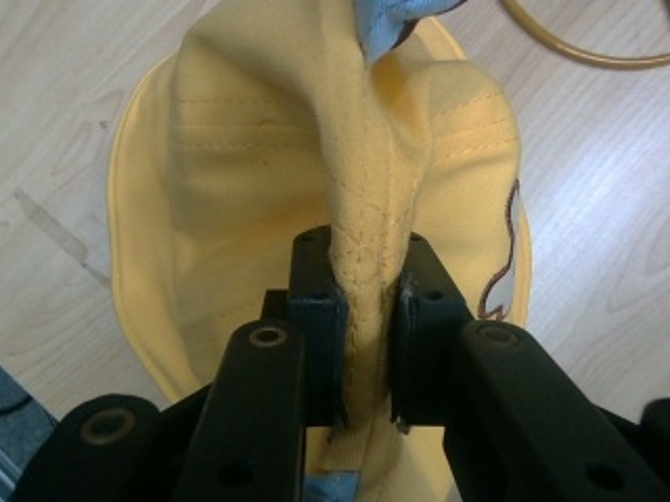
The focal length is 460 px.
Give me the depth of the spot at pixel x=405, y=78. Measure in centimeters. Depth: 10.6 cm.
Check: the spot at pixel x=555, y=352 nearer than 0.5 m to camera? Yes
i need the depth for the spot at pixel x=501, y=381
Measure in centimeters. Looks like 6.3 cm.
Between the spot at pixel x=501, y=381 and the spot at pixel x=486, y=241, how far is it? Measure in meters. Approximately 0.085 m.
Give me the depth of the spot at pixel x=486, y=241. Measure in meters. Depth: 0.142 m.
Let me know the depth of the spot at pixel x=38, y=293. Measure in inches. Somewhere near 9.9 in.
